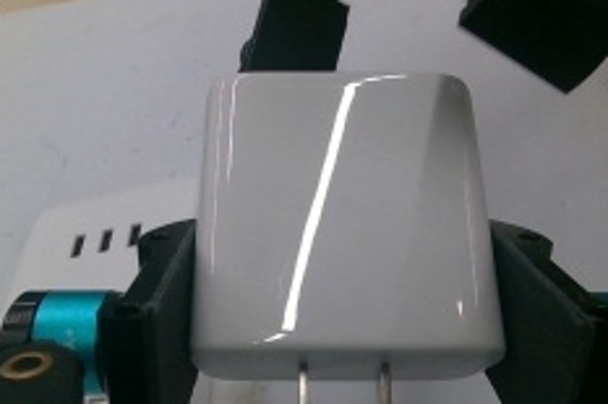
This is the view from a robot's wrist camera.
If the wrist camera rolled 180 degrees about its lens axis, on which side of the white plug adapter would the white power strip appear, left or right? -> Right
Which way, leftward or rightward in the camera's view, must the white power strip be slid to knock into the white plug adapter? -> Rightward
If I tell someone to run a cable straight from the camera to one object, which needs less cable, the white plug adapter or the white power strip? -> The white plug adapter
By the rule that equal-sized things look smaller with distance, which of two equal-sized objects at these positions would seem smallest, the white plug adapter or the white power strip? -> The white power strip
